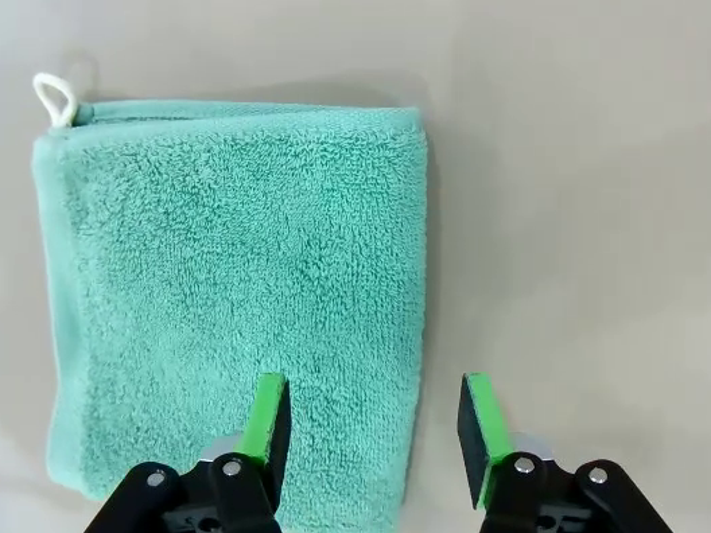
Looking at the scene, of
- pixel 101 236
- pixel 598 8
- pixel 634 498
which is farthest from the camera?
pixel 101 236

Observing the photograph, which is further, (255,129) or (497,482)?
(255,129)

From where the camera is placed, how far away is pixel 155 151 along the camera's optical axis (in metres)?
0.168

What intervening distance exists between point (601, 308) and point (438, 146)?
8.5 cm

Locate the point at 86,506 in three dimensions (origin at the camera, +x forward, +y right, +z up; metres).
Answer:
(0.267, -0.182, -0.162)

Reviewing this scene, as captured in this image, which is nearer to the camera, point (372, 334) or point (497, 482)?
point (497, 482)

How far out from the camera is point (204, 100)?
0.178 metres

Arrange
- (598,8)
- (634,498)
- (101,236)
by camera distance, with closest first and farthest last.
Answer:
(634,498), (598,8), (101,236)

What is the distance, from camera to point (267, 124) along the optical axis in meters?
0.155

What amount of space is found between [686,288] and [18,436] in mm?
392

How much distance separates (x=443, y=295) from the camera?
17.8 centimetres

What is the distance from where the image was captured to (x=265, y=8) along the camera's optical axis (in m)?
0.165

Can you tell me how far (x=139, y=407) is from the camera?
0.190 meters

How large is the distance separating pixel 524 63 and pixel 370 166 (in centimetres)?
6.5

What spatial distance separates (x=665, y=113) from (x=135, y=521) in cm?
19.7

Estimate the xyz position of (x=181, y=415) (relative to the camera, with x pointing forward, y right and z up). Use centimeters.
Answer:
(18.6, -7.2, -6.1)

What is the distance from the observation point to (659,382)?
0.167 metres

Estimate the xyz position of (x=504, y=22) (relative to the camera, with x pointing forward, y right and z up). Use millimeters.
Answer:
(149, 51, 84)

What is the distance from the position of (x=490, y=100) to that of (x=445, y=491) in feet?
0.537

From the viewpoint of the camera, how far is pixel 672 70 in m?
0.138

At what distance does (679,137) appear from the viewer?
0.144 m

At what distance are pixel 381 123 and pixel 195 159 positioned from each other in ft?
0.222

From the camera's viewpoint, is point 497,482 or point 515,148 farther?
point 515,148
